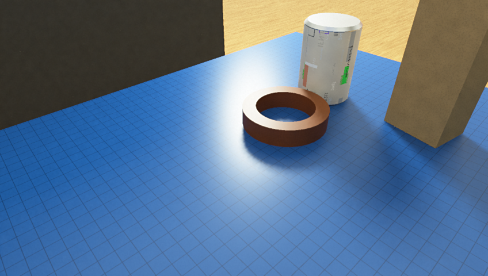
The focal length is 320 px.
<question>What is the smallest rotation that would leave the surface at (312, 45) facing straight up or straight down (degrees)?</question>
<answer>90</answer>
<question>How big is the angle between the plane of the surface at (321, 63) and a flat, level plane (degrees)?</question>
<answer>90</answer>
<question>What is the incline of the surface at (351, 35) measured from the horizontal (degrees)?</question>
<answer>90</answer>
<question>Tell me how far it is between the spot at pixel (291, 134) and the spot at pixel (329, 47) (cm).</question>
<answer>12.6</answer>
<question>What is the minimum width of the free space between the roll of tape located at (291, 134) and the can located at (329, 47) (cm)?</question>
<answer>0.4</answer>
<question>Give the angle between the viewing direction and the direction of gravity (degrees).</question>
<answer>54</answer>
